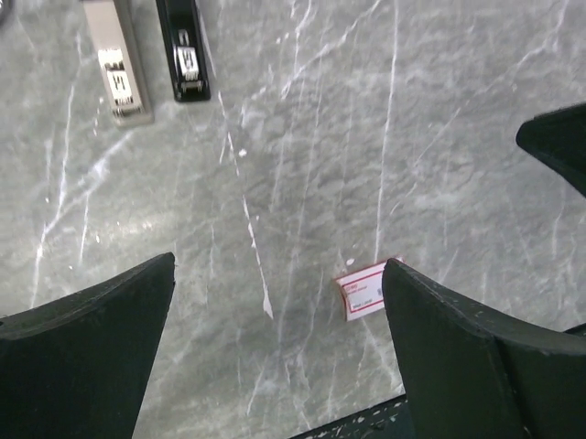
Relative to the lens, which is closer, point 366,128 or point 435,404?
point 435,404

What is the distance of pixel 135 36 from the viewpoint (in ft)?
1.03

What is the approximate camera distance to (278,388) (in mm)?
311

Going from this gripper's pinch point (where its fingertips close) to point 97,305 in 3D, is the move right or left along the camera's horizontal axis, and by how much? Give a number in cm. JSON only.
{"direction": "left", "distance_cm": 4.4}

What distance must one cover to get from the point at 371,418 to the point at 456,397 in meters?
0.28

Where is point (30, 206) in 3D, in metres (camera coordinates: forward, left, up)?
(0.284, 0.209, 0.012)

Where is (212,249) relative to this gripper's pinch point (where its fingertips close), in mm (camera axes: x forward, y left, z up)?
(163, 63, -6)

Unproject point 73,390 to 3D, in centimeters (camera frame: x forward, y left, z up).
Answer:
(8.2, 5.0, -3.9)

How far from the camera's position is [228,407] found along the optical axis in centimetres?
29.9

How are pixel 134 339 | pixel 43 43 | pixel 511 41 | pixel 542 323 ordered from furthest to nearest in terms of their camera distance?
pixel 511 41 → pixel 542 323 → pixel 43 43 → pixel 134 339

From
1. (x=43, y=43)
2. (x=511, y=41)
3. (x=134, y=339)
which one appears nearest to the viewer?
(x=134, y=339)

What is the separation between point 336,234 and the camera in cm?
34.0

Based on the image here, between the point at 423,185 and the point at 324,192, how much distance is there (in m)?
0.11

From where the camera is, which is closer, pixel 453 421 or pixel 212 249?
pixel 453 421

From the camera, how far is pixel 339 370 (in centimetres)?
32.5

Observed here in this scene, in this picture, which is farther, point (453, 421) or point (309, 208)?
point (309, 208)

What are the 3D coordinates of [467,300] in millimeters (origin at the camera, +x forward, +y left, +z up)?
(99, -49, -22)

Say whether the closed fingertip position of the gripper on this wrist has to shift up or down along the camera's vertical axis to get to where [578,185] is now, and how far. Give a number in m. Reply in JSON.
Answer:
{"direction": "up", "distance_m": 0.034}

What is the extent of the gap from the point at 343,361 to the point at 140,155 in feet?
0.84

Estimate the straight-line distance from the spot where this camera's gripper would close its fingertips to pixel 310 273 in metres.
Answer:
0.18

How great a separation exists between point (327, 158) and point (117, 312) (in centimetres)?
27.4

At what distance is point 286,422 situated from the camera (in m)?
0.31

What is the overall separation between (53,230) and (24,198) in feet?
0.11

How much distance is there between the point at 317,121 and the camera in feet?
1.15

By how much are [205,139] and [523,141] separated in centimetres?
24.5

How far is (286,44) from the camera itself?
35.3cm

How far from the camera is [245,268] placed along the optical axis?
12.47 inches
